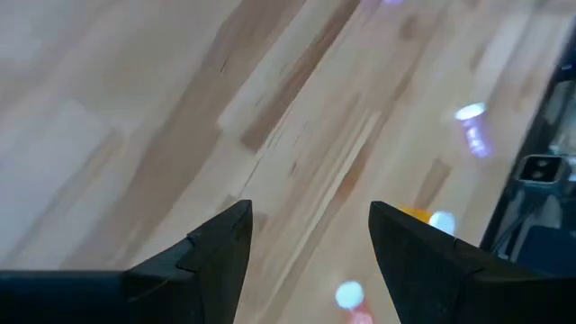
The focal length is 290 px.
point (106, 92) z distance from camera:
21.0 cm
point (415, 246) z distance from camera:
7.8 cm
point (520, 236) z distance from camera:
39.6 cm
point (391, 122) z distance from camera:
31.8 cm
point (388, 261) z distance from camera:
9.2 cm
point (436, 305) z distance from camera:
6.9 cm
